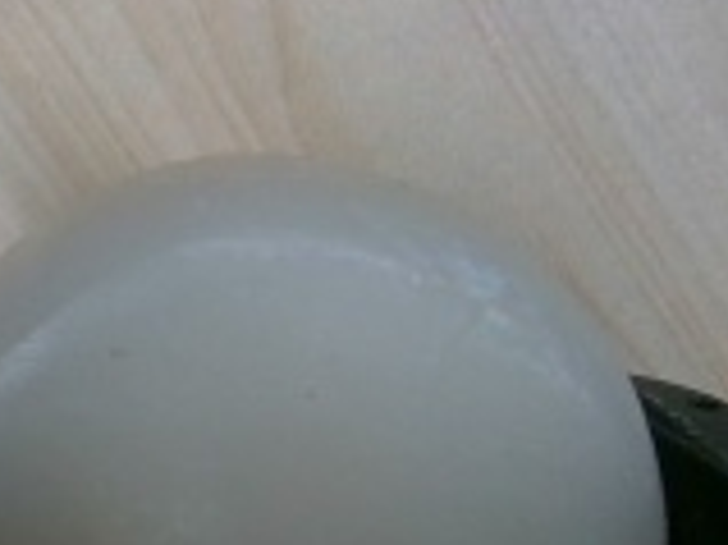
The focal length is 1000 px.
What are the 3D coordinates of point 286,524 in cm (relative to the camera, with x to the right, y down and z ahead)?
(-0.6, 1.9, 7.4)

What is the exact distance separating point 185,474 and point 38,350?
0.047 ft

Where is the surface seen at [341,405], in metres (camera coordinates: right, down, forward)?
(-0.002, 0.010, 0.073)

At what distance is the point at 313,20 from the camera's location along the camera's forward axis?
0.472ft

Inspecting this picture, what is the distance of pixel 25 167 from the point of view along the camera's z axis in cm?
14.0

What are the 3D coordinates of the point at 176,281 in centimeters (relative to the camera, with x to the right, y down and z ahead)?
(-1.3, 0.1, 7.1)

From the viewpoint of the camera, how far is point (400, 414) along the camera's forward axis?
75 mm

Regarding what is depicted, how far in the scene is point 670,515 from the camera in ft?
0.300

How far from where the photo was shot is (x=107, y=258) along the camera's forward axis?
0.233 feet

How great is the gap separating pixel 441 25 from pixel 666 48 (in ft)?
0.105

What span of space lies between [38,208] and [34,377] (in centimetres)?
7.7

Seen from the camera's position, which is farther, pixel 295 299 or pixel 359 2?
pixel 359 2

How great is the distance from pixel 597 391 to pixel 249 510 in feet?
0.094

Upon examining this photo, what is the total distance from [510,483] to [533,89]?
8.6cm

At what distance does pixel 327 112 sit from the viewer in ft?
0.482

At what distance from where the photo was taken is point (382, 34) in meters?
0.146

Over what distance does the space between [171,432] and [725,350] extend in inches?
4.59

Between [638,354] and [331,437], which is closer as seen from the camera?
[331,437]

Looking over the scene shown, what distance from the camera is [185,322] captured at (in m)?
0.071

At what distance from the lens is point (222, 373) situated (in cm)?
7.1
